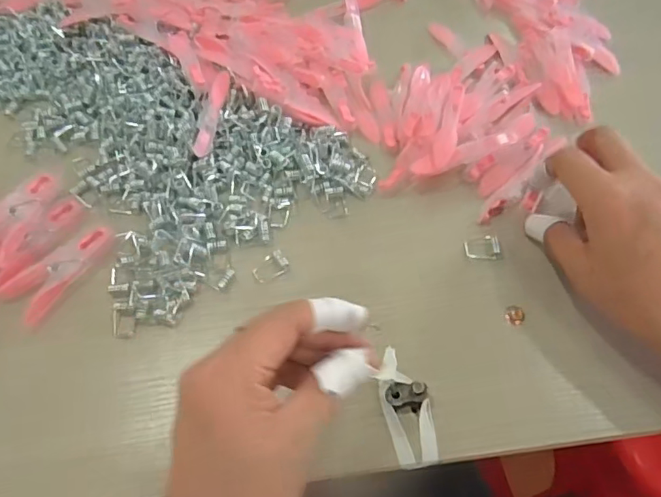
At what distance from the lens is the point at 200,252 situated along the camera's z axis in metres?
0.346

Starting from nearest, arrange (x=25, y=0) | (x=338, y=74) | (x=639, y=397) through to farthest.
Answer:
(x=639, y=397), (x=338, y=74), (x=25, y=0)

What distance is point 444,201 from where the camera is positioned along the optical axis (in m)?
0.366

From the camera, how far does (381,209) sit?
36.9cm

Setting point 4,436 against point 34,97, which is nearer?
point 4,436

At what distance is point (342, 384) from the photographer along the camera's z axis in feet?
0.783

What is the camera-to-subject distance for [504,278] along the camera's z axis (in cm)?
33.3

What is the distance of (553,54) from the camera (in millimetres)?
416

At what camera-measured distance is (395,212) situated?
0.368m

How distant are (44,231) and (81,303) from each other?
0.179 feet

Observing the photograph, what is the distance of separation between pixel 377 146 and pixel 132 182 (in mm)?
182

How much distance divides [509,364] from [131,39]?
15.26 inches

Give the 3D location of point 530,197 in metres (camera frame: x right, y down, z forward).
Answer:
(0.136, -0.035, 0.356)

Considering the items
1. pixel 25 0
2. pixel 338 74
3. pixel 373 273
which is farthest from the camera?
pixel 25 0

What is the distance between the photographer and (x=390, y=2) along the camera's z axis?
0.487 m

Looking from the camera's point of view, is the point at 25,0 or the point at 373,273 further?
the point at 25,0

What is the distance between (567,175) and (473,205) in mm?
75

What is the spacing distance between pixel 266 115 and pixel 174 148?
0.072 m

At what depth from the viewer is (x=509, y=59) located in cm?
42.9

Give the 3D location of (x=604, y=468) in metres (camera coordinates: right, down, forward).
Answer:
(0.288, 0.231, 0.551)

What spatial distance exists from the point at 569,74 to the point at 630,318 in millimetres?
214

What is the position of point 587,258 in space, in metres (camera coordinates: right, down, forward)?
(0.141, 0.006, 0.288)
